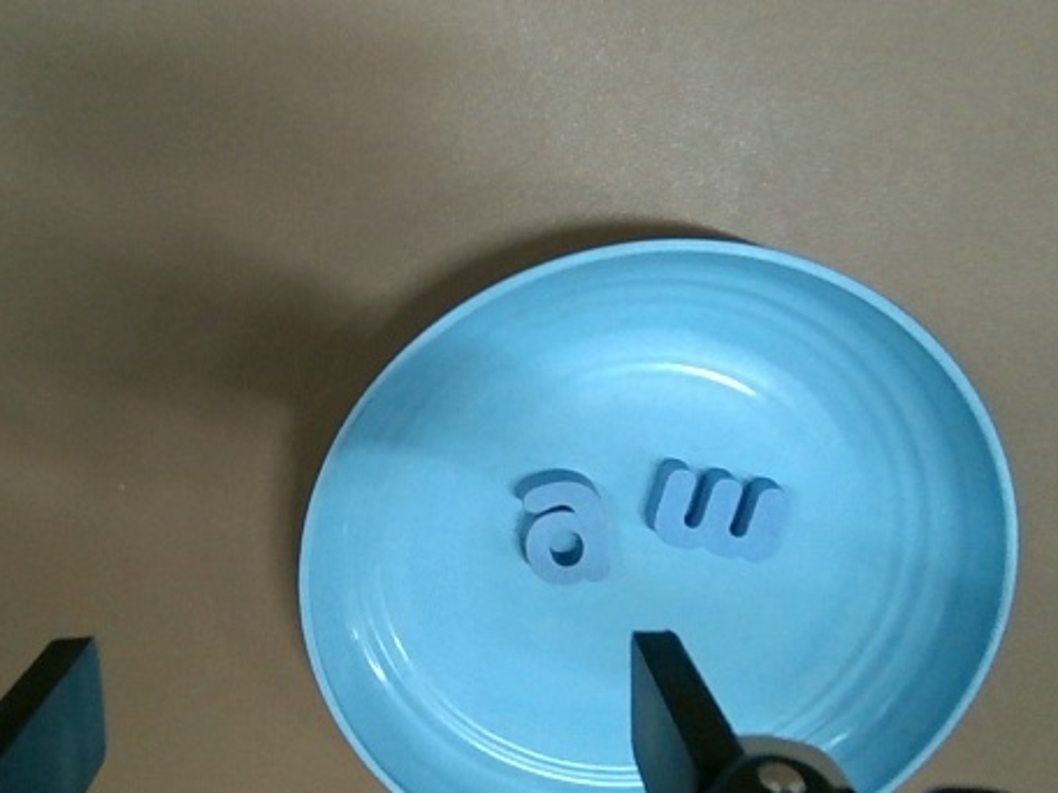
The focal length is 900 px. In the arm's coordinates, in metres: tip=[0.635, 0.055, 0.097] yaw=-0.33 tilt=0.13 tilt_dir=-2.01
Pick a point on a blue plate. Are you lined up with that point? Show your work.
Blue plate: at (423, 457)
Spot straight below the gripper: (388, 462)
Error right in the image: about 0.010 m
Error up in the image: about -0.001 m
Image right, in the arm's axes = (cos(yaw), sin(yaw)) = (cos(-0.33), sin(-0.33)) = (0.946, -0.324)
Image up, in the arm's axes = (-sin(yaw), cos(yaw)) = (0.324, 0.946)
Move = error right * image right + error up * image up = 0.010 * (0.946, -0.324) + (-0.001) * (0.324, 0.946) = (0.009, -0.004) m
Target = tip + move = (0.635, 0.055) + (0.009, -0.004) = (0.644, 0.051) m
Distance to move = sqrt(0.009^2 + (-0.004)^2) = 0.010 m
Lined up (within 0.02 m)? 0.010 < 0.02, so yes
